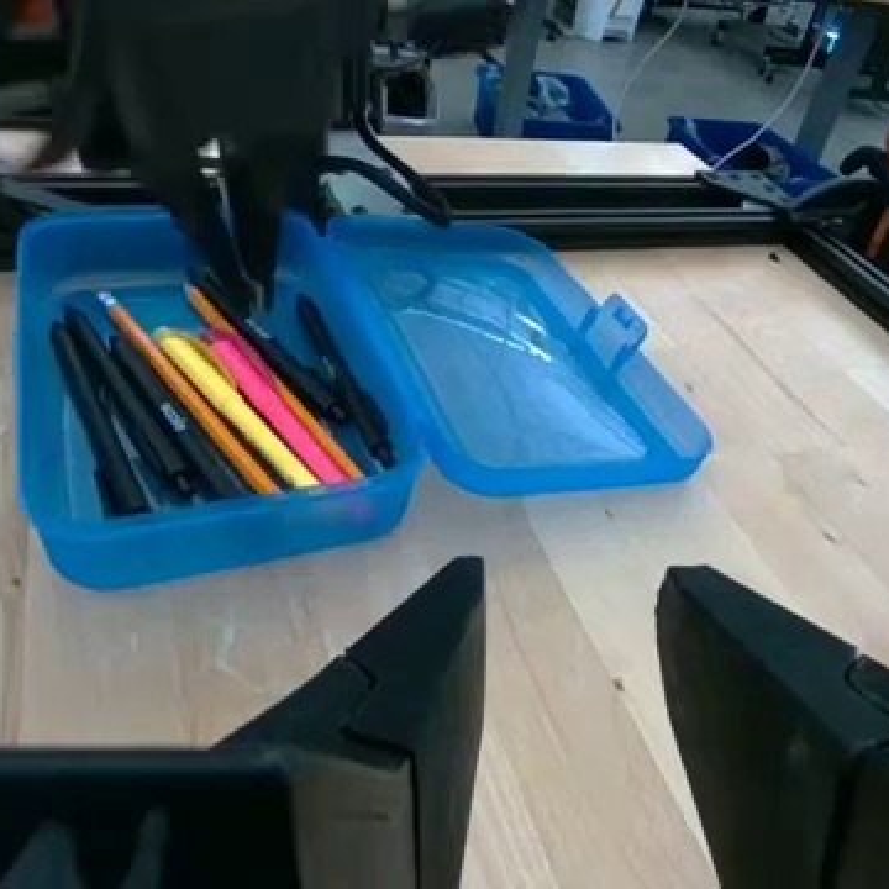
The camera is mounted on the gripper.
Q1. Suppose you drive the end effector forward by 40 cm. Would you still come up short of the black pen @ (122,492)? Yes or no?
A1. no

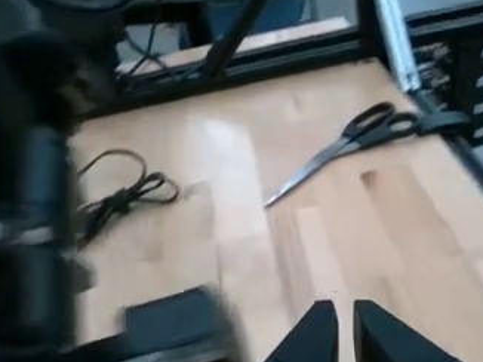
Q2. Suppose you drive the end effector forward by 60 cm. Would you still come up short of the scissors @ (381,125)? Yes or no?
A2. no

